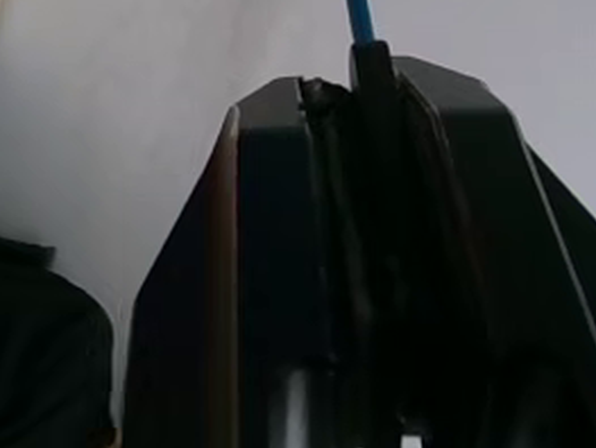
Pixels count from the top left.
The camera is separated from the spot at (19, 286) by 85.0 cm.
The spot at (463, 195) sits 6.7 cm from the camera.
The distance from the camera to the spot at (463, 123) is 7.2 cm.
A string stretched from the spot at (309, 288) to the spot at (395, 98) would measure 2.5 cm.
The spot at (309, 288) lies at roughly 6.3 cm from the camera.
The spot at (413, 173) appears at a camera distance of 7.4 cm.
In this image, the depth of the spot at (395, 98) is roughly 8.0 cm.
